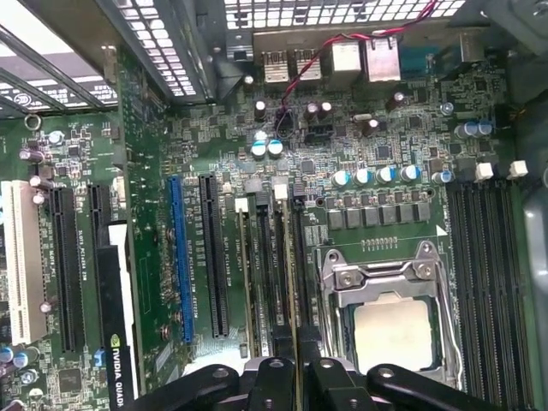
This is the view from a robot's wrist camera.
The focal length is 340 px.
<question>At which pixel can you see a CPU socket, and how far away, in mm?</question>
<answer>392,329, 191 mm</answer>
